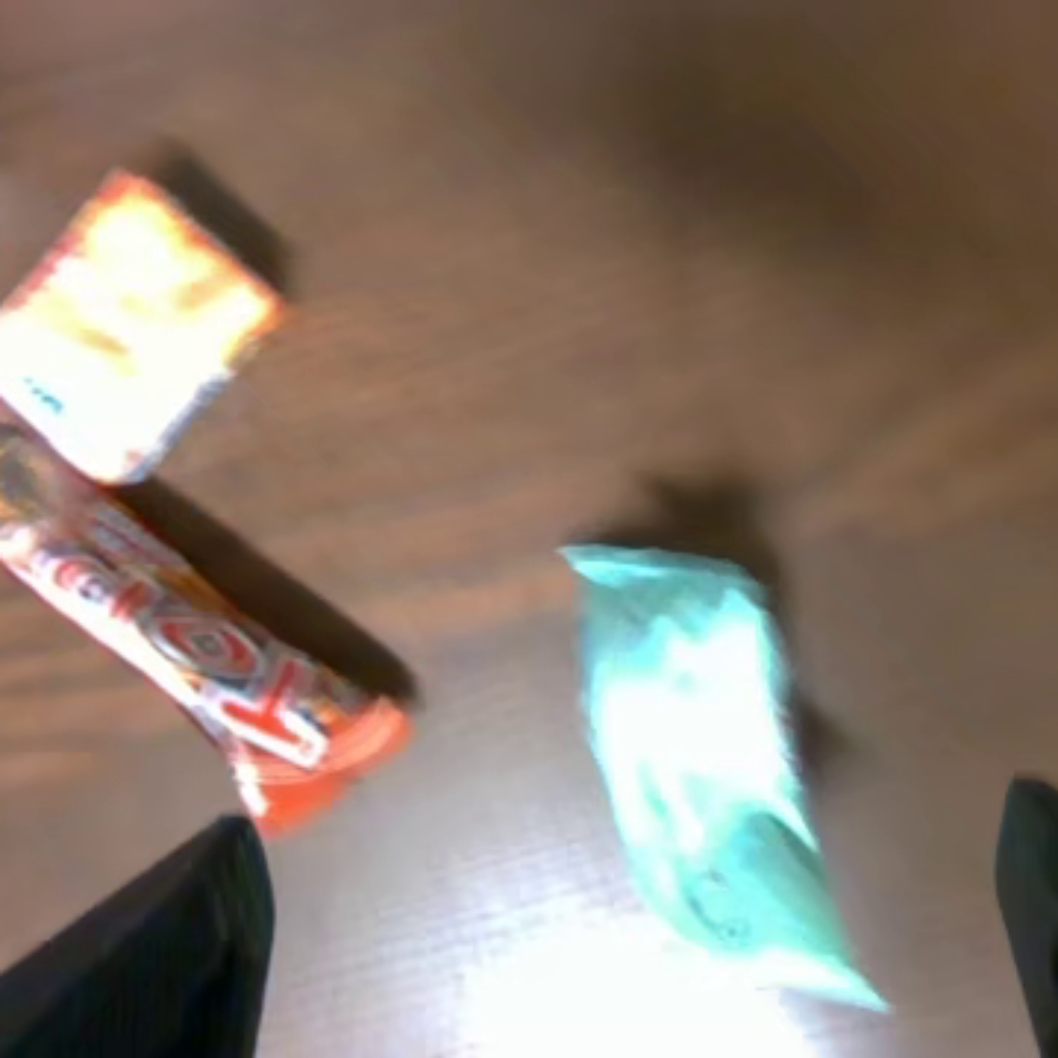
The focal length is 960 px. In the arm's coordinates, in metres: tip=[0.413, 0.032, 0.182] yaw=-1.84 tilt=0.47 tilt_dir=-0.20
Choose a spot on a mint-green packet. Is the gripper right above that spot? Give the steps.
Mint-green packet: pixel (683, 656)
Going straight down, the gripper lands at: (626, 684)
Error right in the picture ≈ 0.015 m
Error up in the picture ≈ 0.007 m
Picture right, in the arm's axes = (cos(yaw), sin(yaw)) = (cos(-1.84), sin(-1.84)) = (-0.266, -0.964)
Picture up, in the arm's axes = (-sin(yaw), cos(yaw)) = (0.964, -0.266)
Move = error right × picture right + error up × picture up = 0.015 × (-0.266, -0.964) + 0.007 × (0.964, -0.266) = (0.003, -0.016) m
Goal = tip + move = (0.413, 0.032) + (0.003, -0.016) = (0.416, 0.016) m
Length of the move = √(0.003² + (-0.016)²) = 0.016 m
Lined up (within 0.02 m)? 0.016 < 0.02, so yes
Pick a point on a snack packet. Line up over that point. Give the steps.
Snack packet: pixel (298, 730)
Going straight down, the gripper lands at: (626, 684)
Error right in the picture ≈ -0.088 m
Error up in the picture ≈ -0.015 m
Picture right, in the arm's axes = (cos(yaw), sin(yaw)) = (cos(-1.84), sin(-1.84)) = (-0.266, -0.964)
Picture up, in the arm's axes = (-sin(yaw), cos(yaw)) = (0.964, -0.266)
Move = error right × picture right + error up × picture up = -0.088 × (-0.266, -0.964) + (-0.015) × (0.964, -0.266) = (0.009, 0.089) m
Goal = tip + move = (0.413, 0.032) + (0.009, 0.089) = (0.422, 0.121) m
Length of the move = √(0.009² + 0.089²) = 0.089 m
Lined up already (within 0.02 m)? 0.089 ≥ 0.02, so no
